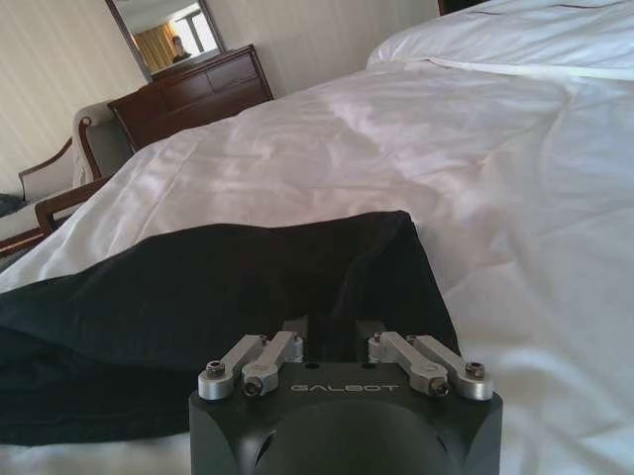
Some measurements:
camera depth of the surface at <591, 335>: 205 mm
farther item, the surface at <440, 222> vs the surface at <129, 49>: the surface at <129, 49>
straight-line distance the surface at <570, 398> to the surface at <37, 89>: 4080 mm
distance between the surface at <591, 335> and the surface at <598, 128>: 266 mm
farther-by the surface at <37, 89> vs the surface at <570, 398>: 3008 mm
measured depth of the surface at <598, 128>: 373 mm
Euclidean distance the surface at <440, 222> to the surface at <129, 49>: 3547 mm
